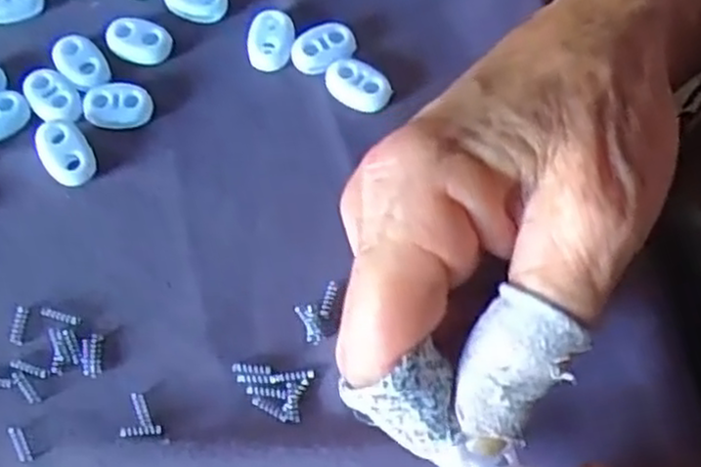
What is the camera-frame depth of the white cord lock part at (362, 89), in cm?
25.5
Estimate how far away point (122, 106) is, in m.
0.249
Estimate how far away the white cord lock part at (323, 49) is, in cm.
25.9
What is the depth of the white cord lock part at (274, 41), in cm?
26.0
